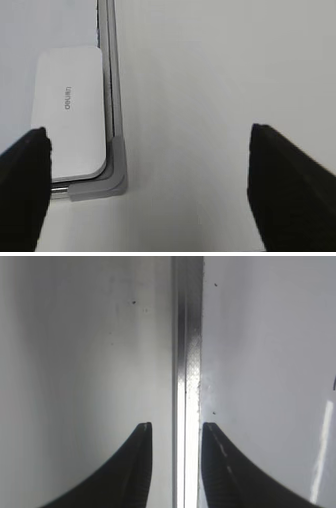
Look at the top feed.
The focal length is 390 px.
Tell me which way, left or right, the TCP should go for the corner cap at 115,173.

Left.

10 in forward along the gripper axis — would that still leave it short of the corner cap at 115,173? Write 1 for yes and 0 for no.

0

